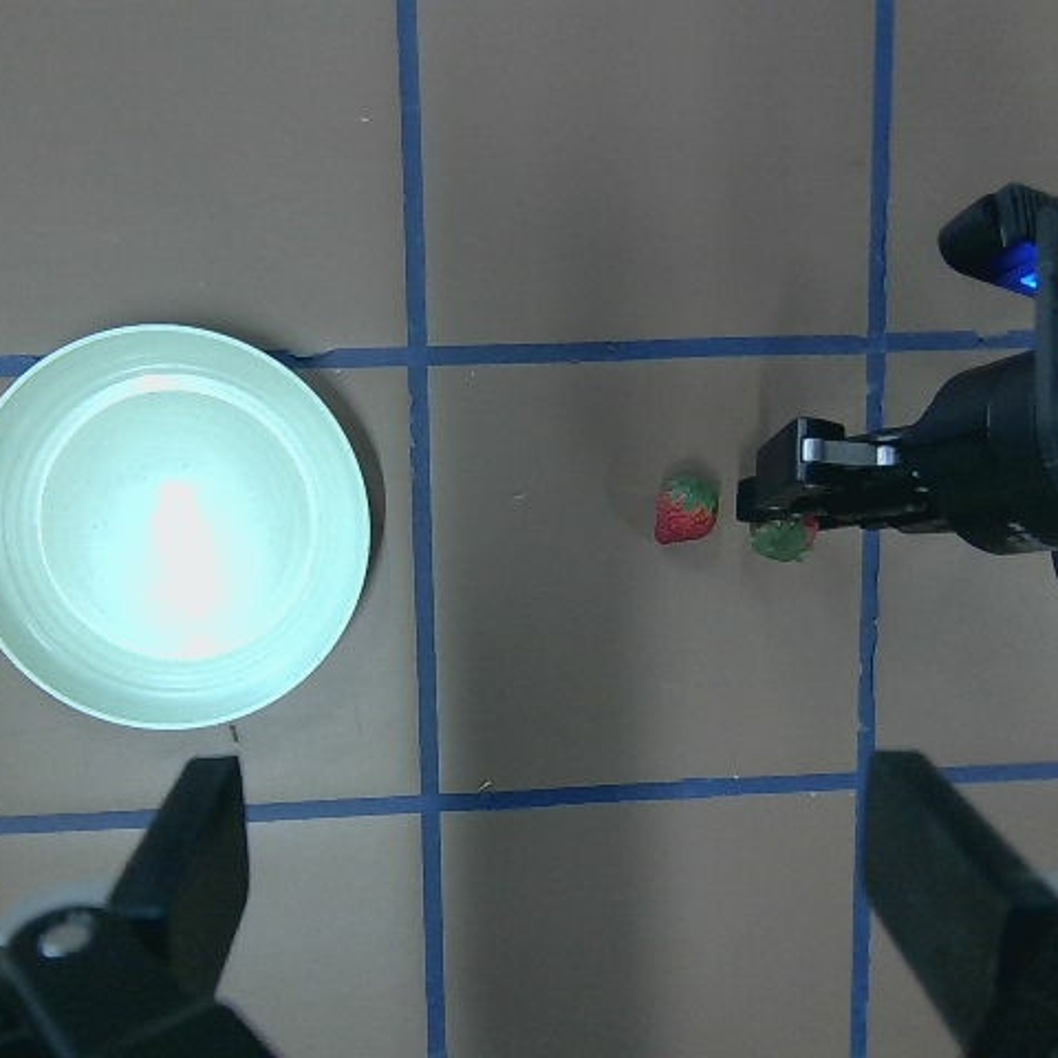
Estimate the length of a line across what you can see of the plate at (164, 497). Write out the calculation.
Actual size ≈ 19.6 cm
Opposite edges: (162, 325), (162, 728)
Size in pixels = 728 - 325 = 403 px
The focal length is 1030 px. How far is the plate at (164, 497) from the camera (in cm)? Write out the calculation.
Distance = focal length * actual size / size in pixels = 1030 * 19.6 / 403 = 50.1 cm
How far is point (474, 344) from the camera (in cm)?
52.1
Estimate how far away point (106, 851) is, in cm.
54.1
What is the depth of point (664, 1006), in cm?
57.2
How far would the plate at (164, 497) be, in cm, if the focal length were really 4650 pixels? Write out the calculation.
Distance = focal length * actual size / size in pixels = 4650 * 19.6 / 403 = 226.2 cm
